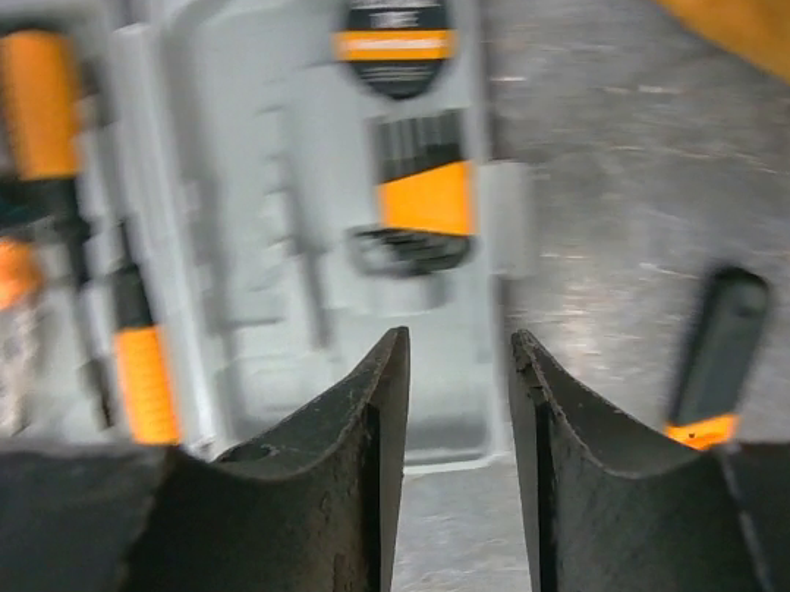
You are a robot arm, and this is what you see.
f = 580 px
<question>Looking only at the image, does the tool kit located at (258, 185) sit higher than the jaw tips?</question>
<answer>yes</answer>
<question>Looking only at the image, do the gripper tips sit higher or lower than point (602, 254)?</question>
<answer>lower</answer>
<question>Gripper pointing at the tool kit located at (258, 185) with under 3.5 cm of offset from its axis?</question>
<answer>no</answer>
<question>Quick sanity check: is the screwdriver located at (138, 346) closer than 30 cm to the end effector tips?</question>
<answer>yes</answer>
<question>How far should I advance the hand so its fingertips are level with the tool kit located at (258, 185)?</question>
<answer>around 3.8 in</answer>
